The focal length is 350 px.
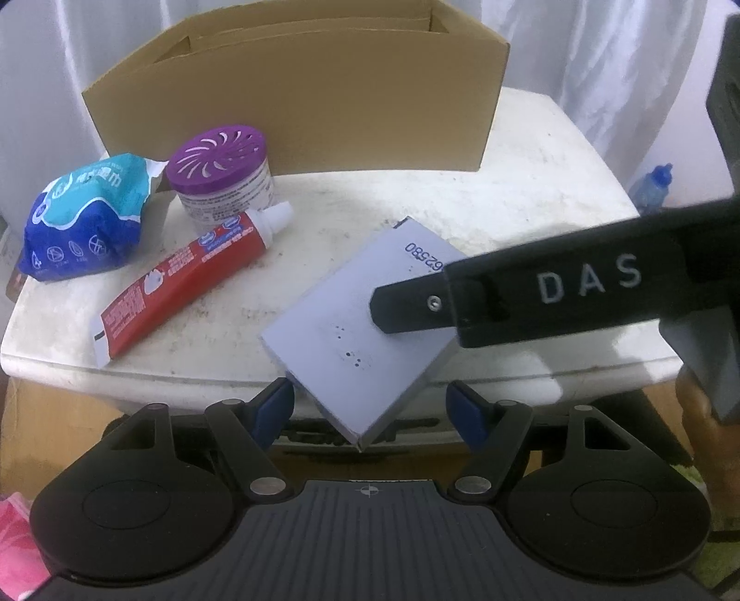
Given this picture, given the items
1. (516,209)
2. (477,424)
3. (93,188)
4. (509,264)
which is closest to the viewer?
(509,264)

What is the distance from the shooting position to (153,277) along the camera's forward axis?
171 millimetres

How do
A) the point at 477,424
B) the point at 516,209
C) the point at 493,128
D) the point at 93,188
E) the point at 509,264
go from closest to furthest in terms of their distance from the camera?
1. the point at 509,264
2. the point at 477,424
3. the point at 93,188
4. the point at 516,209
5. the point at 493,128

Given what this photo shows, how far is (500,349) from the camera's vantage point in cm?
17.3

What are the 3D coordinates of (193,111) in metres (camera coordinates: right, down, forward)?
(-0.121, -0.131, 0.185)

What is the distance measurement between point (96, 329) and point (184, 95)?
0.163 m

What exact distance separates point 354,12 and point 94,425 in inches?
39.93

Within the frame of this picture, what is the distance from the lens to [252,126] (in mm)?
205

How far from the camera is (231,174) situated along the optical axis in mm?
173

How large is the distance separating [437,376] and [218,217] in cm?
15.7

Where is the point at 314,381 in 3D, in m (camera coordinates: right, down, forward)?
(-0.021, 0.029, 0.125)

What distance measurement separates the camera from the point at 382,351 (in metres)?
0.133

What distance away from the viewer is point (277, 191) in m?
0.236

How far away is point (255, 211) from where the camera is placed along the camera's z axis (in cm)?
18.8

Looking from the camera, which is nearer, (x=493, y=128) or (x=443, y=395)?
(x=443, y=395)

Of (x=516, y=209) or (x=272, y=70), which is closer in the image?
(x=272, y=70)

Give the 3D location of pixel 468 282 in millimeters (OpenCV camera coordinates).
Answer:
(20, -4, 68)

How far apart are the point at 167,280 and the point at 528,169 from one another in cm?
28.7

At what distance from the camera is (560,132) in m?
0.306

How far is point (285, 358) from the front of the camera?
12.7 cm

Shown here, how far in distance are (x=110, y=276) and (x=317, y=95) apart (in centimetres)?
19.1

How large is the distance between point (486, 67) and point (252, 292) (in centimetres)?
20.5

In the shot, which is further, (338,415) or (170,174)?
(170,174)
